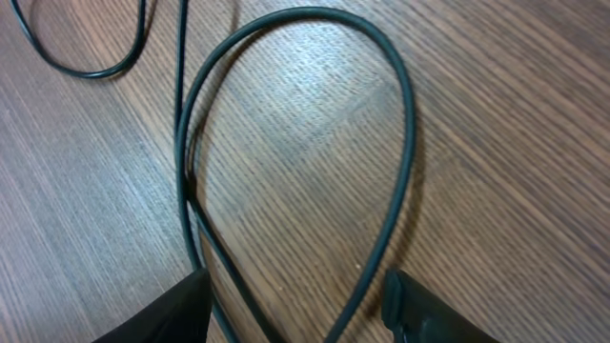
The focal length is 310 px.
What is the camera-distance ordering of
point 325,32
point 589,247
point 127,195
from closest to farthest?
point 589,247 → point 325,32 → point 127,195

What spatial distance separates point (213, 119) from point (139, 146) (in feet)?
0.143

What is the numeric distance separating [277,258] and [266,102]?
0.066 metres

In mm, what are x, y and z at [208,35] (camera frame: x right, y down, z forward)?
(-44, -63, 144)

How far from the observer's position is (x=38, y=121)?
0.177 m

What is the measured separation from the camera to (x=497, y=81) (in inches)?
4.14

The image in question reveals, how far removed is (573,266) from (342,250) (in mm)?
73

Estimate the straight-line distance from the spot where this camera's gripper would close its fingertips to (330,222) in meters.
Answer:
0.031

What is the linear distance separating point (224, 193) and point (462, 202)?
9.4 centimetres

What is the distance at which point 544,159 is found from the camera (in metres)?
0.099

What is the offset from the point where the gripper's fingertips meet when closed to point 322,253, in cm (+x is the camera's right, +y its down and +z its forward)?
(0.8, -0.2, 2.6)

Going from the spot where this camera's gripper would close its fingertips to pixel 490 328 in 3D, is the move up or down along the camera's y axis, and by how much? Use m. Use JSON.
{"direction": "down", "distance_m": 0.017}

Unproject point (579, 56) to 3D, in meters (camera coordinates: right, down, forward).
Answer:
(0.089, -0.037, 0.098)

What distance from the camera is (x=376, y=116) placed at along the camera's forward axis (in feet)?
0.385

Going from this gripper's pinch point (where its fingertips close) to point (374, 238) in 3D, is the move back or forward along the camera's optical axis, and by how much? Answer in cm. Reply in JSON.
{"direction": "forward", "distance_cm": 2.0}

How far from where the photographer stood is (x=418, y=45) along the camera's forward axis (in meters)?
0.114

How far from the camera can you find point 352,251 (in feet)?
0.384

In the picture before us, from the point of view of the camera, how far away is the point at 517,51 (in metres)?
0.104

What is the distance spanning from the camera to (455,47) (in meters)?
0.110

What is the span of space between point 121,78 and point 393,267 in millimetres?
159

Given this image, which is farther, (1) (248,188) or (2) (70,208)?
(2) (70,208)

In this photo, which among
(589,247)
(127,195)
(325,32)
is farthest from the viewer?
(127,195)

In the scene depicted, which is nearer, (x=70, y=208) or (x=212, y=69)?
(x=212, y=69)

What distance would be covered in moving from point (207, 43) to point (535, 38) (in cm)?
13.0

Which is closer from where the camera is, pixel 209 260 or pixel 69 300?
pixel 209 260

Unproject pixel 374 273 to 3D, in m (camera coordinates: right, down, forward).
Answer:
(0.026, 0.038, 0.112)

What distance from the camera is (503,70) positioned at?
0.105m
